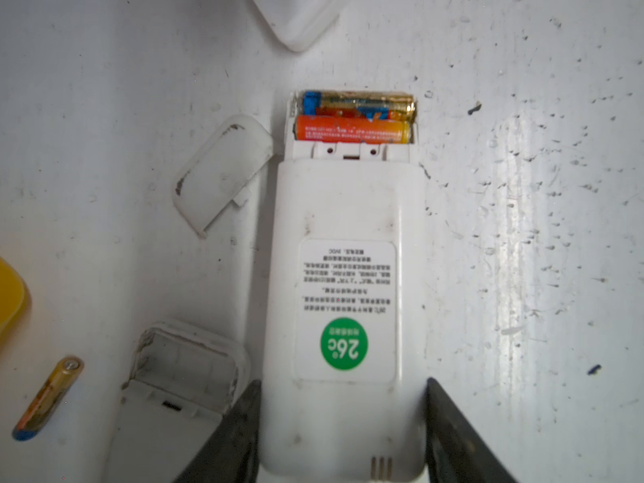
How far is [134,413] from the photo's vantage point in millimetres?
127

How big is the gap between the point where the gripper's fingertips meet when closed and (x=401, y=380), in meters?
0.024

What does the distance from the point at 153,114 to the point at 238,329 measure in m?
0.109

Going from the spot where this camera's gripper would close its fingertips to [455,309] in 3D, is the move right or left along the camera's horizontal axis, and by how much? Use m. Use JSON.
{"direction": "right", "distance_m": 0.054}

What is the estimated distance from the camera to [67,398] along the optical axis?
153 mm

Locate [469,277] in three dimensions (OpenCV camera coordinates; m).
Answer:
(0.066, 0.015, 0.116)

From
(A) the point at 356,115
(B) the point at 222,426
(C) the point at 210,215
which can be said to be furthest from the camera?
(C) the point at 210,215

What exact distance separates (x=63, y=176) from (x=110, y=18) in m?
0.081

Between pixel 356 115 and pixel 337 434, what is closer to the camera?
pixel 337 434

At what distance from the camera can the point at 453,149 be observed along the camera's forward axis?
0.116 m

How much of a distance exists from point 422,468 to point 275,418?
0.048 m

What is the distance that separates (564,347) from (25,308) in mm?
264

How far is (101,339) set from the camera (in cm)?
14.9

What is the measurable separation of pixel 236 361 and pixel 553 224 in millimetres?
151

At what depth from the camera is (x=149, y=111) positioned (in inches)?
5.62

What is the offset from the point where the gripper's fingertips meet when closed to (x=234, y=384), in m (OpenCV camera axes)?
(-0.045, 0.012, 0.033)

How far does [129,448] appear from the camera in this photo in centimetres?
12.8

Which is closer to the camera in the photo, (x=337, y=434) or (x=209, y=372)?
(x=337, y=434)

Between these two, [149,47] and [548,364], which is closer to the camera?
[548,364]

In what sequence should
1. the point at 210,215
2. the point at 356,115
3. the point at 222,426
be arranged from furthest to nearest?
the point at 210,215
the point at 356,115
the point at 222,426

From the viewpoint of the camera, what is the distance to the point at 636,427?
0.105 metres

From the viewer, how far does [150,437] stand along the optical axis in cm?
12.6

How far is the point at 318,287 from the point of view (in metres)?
0.090

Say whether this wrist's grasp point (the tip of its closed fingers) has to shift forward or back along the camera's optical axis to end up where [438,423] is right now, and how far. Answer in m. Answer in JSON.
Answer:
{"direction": "back", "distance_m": 0.019}

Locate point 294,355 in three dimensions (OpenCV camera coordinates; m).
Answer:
(-0.008, 0.033, 0.087)

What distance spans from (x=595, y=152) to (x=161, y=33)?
21.0 cm

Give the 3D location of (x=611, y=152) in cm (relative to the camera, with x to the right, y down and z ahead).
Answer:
(12.3, -3.5, 10.5)
